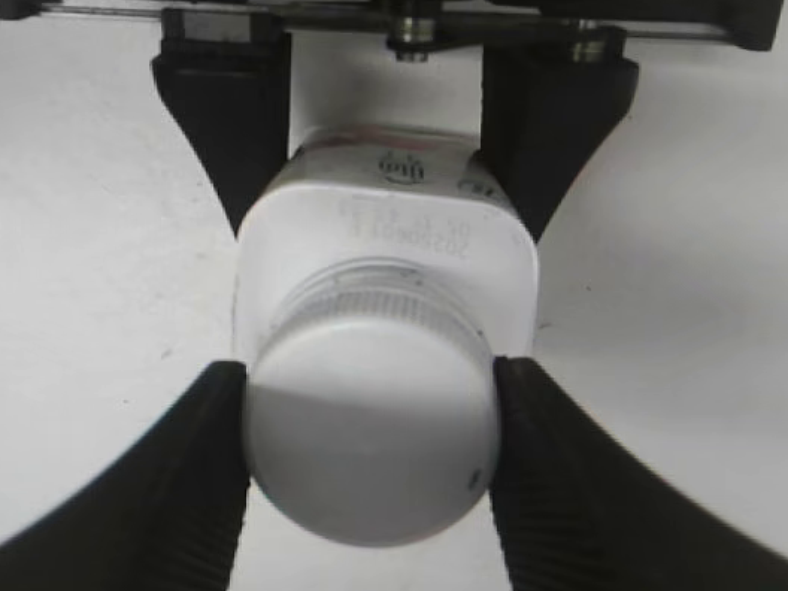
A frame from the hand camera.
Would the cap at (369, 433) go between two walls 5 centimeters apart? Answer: yes
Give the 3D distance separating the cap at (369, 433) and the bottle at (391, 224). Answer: roughly 4.1 centimeters
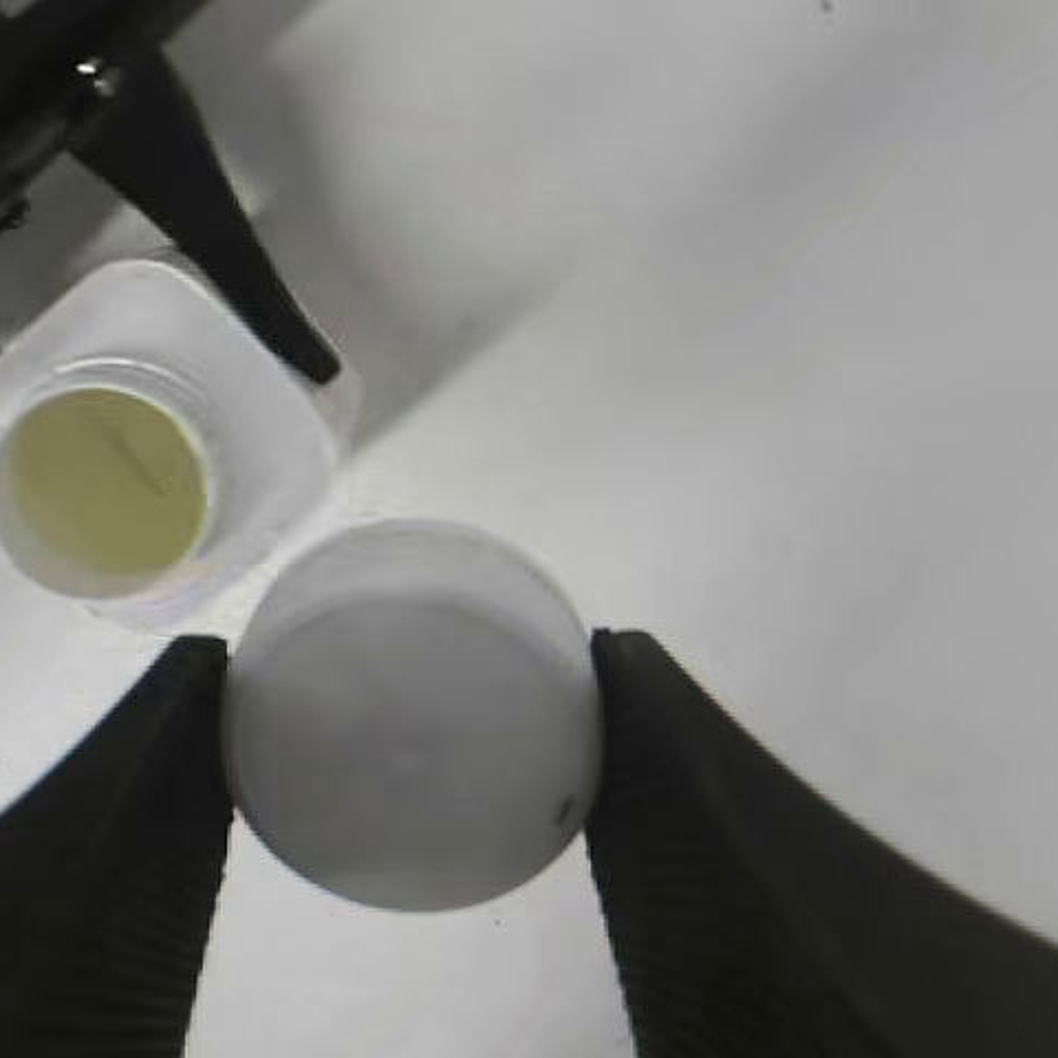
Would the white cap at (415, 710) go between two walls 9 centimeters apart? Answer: yes
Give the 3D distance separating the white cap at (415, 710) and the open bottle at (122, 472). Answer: roughly 7.5 centimeters
